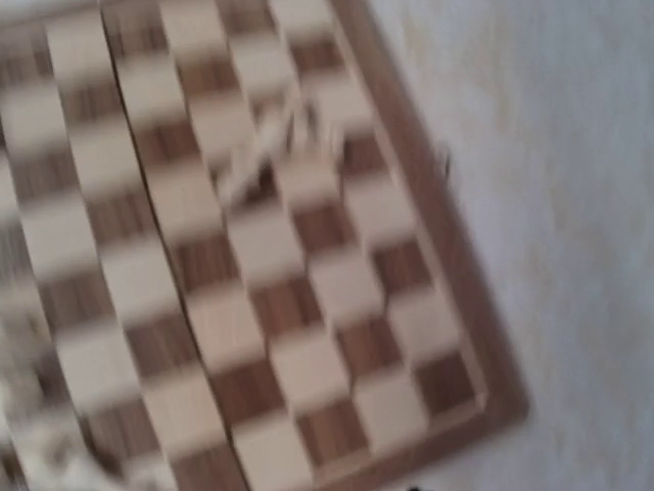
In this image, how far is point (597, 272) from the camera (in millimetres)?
311

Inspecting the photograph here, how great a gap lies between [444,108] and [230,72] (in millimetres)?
134

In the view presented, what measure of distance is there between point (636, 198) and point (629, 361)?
0.376 ft

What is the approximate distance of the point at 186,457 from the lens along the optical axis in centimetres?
20.8

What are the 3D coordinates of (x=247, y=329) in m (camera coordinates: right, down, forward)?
(-0.033, 0.037, 0.227)

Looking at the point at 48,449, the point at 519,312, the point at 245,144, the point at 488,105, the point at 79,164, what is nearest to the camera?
the point at 48,449

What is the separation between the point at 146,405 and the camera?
0.21 m

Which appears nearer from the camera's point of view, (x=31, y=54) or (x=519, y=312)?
(x=31, y=54)

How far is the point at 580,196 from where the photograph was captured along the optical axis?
1.053ft

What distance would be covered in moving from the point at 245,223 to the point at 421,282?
9.0cm

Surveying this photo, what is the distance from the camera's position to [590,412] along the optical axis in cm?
28.7

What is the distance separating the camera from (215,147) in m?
0.24

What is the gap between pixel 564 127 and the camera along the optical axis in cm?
33.2

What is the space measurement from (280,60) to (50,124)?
4.71 inches

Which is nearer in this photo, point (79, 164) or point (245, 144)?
point (79, 164)

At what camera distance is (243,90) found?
254 millimetres

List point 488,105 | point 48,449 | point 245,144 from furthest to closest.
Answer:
point 488,105 > point 245,144 > point 48,449

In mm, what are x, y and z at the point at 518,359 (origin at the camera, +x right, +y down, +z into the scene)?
(112, 65, 283)

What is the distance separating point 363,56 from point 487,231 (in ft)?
0.40

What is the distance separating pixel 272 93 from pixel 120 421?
0.17m

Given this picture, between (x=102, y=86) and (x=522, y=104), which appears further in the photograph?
(x=522, y=104)

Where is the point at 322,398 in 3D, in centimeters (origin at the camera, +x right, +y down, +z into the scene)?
(0.0, 6.8, 22.7)

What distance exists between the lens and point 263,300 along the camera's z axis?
0.760 ft
